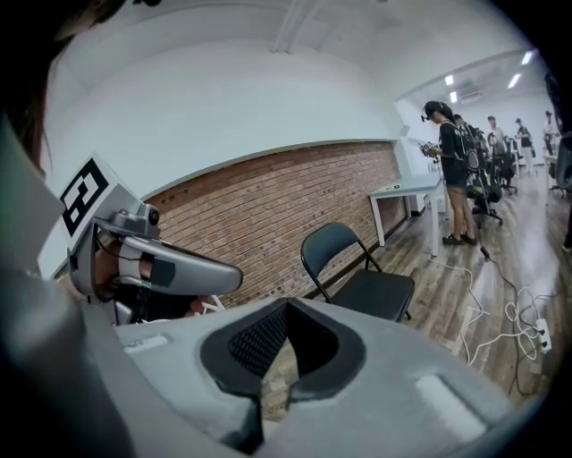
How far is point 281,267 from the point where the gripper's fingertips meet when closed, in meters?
1.086

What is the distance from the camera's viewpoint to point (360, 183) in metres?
1.484

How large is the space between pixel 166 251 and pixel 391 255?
1.914m

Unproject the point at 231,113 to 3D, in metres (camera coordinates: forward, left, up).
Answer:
(0.767, 0.423, 0.873)

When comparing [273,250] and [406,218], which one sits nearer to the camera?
[273,250]

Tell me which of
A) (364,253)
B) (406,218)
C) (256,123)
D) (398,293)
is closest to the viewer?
(398,293)

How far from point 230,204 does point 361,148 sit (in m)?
1.732

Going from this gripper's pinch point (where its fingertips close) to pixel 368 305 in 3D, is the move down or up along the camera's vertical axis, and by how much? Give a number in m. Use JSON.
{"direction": "down", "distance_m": 0.326}

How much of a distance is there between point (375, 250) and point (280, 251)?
1363mm

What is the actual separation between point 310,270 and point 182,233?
92.2cm

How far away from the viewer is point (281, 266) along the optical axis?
1156 millimetres

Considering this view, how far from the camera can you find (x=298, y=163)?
1158 millimetres

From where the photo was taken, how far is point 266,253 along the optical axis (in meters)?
1.101

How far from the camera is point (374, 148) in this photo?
1.606 metres

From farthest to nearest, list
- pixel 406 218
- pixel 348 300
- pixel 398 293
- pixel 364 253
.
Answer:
pixel 406 218
pixel 364 253
pixel 348 300
pixel 398 293

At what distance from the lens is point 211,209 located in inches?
36.12

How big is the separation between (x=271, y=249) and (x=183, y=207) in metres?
0.756

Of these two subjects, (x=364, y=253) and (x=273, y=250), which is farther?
(x=364, y=253)

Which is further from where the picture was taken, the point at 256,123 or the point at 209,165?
the point at 256,123

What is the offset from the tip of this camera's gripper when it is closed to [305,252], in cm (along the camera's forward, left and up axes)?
(57.6, -9.4, -5.8)

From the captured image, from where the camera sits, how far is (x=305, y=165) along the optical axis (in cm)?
118.6

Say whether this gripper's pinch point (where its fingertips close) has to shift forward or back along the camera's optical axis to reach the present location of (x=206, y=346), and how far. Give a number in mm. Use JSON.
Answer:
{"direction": "back", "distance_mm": 66}

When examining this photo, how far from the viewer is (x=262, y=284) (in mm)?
1099

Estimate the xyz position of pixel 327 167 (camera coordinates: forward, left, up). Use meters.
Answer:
(1.284, -0.404, 0.650)

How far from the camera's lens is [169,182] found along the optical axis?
0.673 m

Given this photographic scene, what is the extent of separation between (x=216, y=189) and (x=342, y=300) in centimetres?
112.7

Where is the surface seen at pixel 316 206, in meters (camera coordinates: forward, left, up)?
(1.257, -0.273, 0.236)
